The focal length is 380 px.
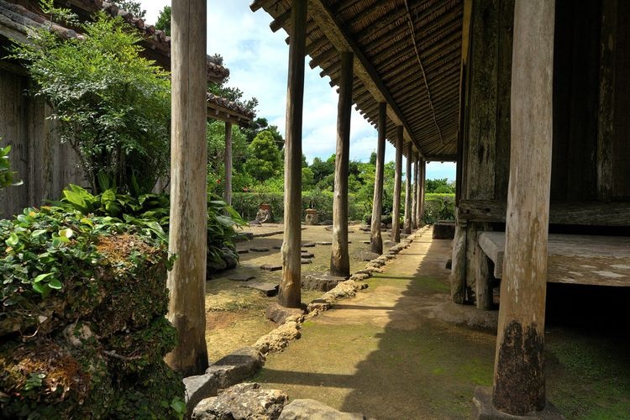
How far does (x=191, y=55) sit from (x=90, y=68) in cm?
329

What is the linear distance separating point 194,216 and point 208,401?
1.23 meters

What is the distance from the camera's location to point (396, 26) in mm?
6297

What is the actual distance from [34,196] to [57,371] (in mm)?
5210

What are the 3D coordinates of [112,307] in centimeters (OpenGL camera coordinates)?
(-100, -48, -188)

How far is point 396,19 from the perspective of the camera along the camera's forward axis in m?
6.07

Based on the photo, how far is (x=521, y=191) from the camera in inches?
82.7

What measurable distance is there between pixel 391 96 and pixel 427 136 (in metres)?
7.30

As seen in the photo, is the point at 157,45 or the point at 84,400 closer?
the point at 84,400

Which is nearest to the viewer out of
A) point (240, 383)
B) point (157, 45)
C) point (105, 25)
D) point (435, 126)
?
point (240, 383)

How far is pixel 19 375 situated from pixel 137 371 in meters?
0.73

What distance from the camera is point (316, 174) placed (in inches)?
1479

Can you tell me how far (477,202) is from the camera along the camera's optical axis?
4.39m

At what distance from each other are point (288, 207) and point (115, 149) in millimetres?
2987

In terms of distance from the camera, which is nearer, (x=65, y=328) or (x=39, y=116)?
(x=65, y=328)

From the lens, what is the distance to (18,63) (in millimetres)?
5184

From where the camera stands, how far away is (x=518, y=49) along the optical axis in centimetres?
212

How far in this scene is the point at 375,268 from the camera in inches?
293

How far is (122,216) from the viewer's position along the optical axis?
223 inches

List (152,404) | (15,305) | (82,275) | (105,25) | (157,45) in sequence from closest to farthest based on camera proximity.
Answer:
(15,305), (82,275), (152,404), (105,25), (157,45)

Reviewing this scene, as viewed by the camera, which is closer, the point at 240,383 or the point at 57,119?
the point at 240,383

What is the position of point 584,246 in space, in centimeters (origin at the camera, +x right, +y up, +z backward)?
(199, -27, -283)

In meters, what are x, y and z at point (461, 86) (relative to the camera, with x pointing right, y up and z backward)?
(3.48, 2.94, -9.06)
